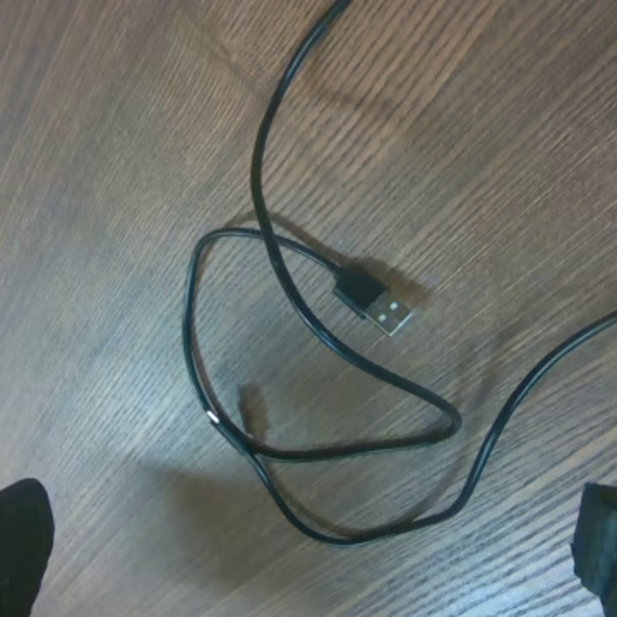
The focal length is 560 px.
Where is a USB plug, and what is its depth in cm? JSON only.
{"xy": [364, 292], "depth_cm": 20.1}
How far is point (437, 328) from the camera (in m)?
0.20
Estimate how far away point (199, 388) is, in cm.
25.8
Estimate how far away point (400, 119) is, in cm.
19.0
